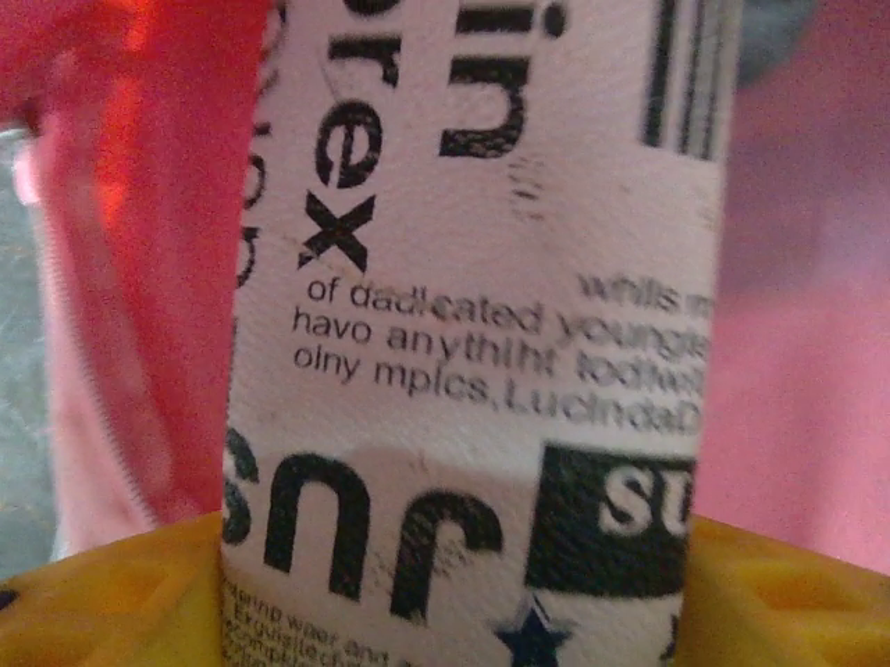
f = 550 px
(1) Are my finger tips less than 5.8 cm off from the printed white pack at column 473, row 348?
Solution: Yep.
